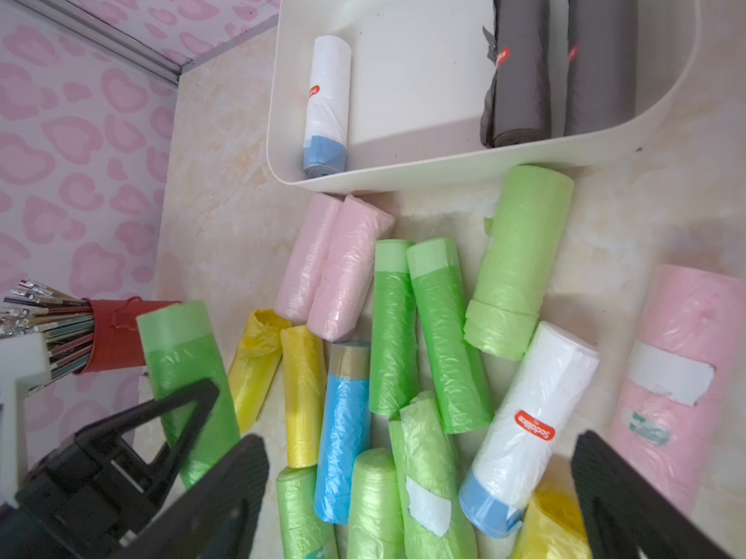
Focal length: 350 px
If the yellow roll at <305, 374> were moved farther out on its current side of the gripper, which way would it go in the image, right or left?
left

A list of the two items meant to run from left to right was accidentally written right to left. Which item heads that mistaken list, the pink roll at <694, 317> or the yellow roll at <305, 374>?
the pink roll

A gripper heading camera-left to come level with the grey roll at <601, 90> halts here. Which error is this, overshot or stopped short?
overshot

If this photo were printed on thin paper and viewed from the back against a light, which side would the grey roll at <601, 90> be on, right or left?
left

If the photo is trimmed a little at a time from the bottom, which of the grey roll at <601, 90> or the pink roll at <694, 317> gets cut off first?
the pink roll

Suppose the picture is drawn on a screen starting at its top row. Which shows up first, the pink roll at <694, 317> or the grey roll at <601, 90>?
the grey roll

